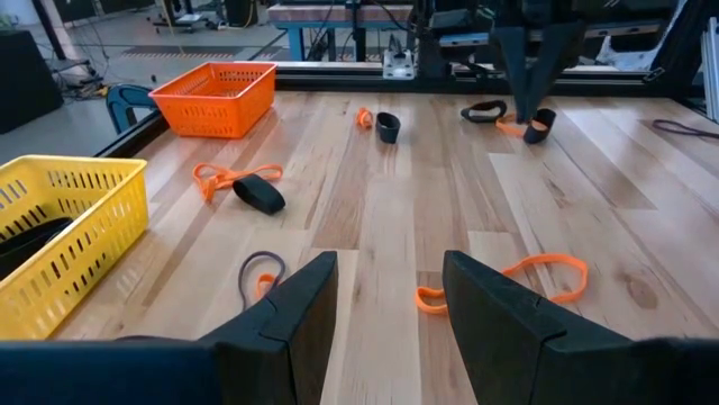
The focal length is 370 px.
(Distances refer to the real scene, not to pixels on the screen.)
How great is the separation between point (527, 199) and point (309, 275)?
30.5 centimetres

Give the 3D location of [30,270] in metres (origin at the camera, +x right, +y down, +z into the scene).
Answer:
(-0.181, 0.036, 0.197)

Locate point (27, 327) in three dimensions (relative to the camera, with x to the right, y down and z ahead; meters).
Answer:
(-0.189, 0.069, 0.204)

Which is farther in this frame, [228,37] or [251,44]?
[228,37]

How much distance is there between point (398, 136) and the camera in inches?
17.93

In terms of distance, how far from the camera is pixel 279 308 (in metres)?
0.068

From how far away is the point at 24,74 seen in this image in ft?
8.754

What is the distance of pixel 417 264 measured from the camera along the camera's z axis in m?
0.271

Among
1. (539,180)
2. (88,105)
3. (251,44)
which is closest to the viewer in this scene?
(539,180)

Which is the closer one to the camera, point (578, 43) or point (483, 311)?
point (483, 311)

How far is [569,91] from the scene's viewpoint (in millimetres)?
567

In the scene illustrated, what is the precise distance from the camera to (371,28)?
1.529 metres

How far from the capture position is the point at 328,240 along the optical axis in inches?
11.63

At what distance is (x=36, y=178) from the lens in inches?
11.78

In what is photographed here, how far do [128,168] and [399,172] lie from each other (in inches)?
9.64

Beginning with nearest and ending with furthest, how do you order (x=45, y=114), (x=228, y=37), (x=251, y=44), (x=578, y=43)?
(x=578, y=43), (x=45, y=114), (x=251, y=44), (x=228, y=37)

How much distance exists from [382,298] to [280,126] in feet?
1.041

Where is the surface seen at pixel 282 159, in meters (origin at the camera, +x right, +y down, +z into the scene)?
(-0.089, -0.052, 0.410)

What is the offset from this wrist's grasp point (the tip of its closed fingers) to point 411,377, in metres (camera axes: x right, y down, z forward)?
(0.017, 0.076, 0.091)

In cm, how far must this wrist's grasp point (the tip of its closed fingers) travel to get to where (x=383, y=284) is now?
15.2

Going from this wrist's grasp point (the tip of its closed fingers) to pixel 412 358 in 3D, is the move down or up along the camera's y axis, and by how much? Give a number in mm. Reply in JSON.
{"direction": "down", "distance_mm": 69}

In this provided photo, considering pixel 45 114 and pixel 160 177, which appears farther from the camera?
pixel 45 114

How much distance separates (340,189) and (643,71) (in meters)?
0.563

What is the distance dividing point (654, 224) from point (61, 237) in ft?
1.439

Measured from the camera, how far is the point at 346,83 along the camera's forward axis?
1.945ft

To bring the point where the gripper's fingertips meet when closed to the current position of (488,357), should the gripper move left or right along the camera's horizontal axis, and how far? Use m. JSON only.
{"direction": "right", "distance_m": 0.017}

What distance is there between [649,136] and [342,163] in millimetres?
385
